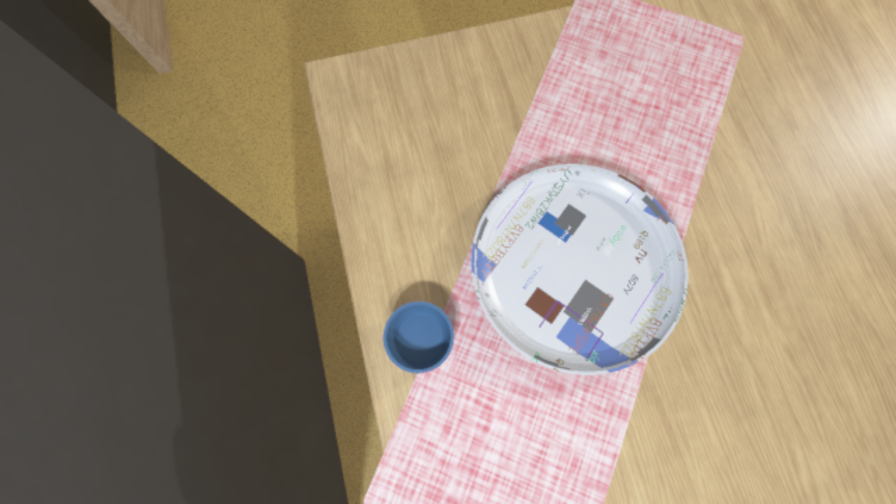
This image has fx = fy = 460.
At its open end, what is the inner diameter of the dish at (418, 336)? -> 6.6 centimetres.
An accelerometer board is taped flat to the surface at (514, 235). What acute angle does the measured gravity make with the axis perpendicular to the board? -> 0 deg.
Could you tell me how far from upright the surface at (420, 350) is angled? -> 90 deg.
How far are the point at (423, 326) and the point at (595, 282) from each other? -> 19.9 centimetres.
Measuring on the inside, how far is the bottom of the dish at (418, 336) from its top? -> 2.9 centimetres.
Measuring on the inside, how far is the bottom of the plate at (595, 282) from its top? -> 1.7 centimetres.
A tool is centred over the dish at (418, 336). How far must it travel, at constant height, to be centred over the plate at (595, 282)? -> 19.1 centimetres.
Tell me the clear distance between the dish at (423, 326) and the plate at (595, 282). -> 3.7 centimetres.
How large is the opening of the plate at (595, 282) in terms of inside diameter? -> 23.0 centimetres.
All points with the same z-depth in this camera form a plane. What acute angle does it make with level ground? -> 15 deg.
